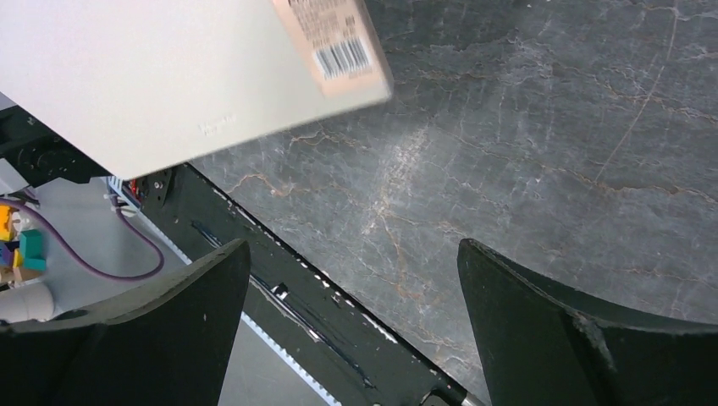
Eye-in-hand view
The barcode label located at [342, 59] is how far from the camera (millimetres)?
Approx. 205 millimetres.

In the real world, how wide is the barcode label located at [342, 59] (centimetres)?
Approx. 1.7 centimetres.

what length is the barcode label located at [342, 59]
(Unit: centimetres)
Approx. 2.8 centimetres.

